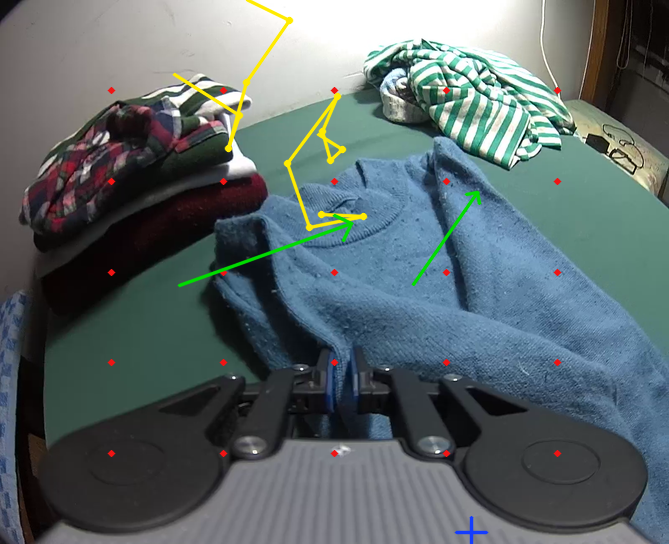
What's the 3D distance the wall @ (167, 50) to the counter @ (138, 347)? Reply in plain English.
approx 15.4 inches

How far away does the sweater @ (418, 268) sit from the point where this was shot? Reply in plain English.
Around 9.1 inches.

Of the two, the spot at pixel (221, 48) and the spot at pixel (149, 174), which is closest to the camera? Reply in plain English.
The spot at pixel (149, 174) sits closer.

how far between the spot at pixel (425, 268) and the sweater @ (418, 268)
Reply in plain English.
They're about 0.2 inches apart.

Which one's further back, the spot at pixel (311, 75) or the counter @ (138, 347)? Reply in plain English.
The spot at pixel (311, 75), I'd say.

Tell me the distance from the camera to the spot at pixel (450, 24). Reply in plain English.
18.5 inches, roughly.

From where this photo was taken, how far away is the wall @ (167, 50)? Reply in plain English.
Roughly 11.6 inches from the viewpoint.

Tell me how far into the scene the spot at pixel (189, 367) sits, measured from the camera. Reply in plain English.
Depth: 7.8 inches.

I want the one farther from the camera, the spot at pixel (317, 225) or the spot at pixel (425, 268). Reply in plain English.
The spot at pixel (317, 225).

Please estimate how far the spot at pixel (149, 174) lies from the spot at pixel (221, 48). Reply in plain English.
It comes to 11.1 inches.

